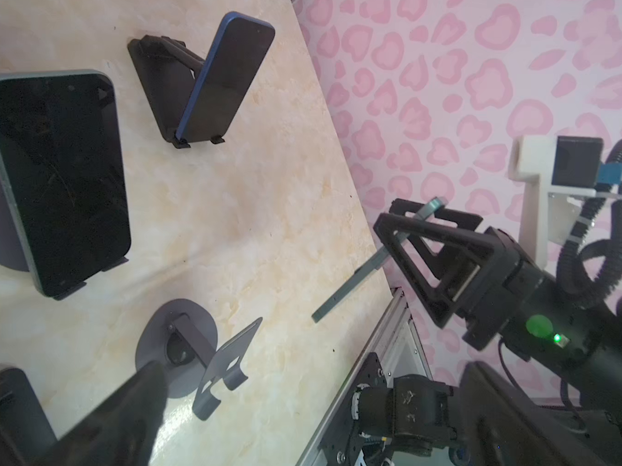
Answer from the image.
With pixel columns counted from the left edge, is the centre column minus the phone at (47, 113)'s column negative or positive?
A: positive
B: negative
A

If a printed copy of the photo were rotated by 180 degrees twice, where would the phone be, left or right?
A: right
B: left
B

